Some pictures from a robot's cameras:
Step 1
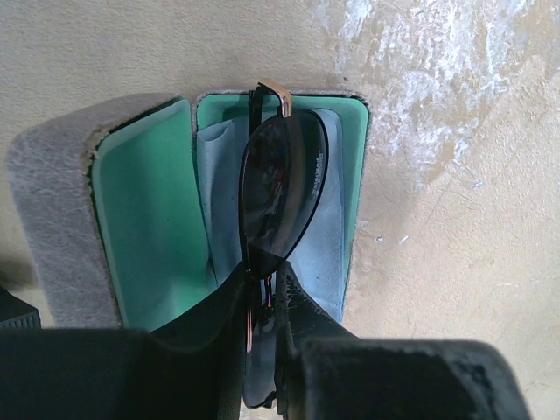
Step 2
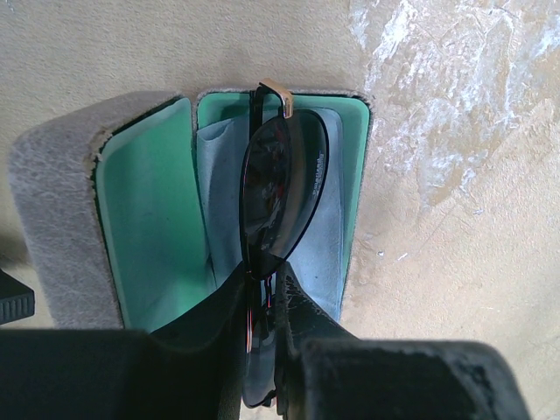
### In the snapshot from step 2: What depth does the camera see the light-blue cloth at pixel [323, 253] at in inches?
6.2 inches

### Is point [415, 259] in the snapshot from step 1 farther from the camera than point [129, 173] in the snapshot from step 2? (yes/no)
yes

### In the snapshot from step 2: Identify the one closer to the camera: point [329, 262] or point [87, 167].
point [87, 167]

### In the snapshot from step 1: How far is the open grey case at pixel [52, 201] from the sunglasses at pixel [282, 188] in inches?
3.0 inches

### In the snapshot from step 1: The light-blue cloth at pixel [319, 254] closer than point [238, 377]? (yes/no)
no

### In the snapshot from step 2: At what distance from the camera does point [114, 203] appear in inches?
2.7 inches

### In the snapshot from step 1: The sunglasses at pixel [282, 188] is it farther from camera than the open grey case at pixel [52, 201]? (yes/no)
yes

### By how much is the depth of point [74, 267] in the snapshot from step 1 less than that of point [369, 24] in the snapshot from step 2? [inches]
2.5 inches

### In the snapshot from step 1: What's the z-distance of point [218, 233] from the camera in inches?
5.2 inches

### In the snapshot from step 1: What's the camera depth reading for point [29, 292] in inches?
6.4 inches

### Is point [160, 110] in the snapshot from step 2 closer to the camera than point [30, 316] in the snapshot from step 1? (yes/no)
yes

